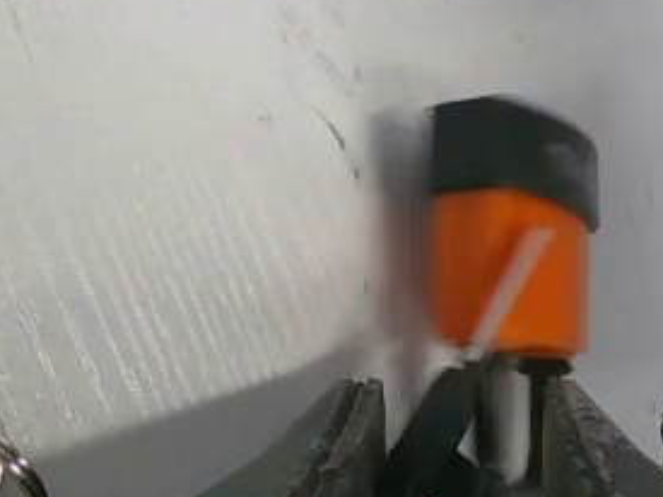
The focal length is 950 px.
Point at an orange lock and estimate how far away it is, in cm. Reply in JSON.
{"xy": [512, 172], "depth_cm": 15.6}
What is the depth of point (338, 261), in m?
0.157
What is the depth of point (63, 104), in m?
0.124
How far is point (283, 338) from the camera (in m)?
0.147
